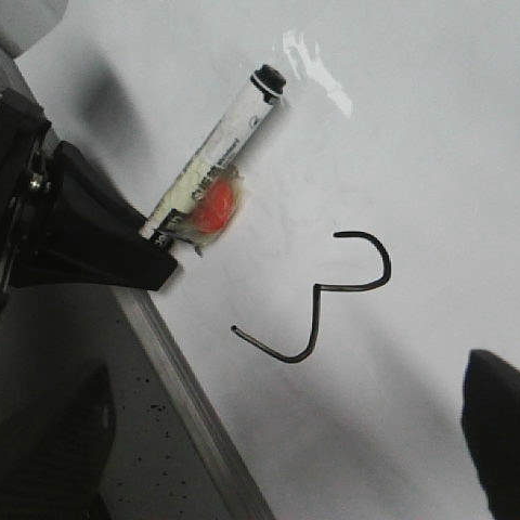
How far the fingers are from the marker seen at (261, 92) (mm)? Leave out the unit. 160
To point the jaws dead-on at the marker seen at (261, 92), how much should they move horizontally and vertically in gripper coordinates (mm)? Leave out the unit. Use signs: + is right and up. -13, 53
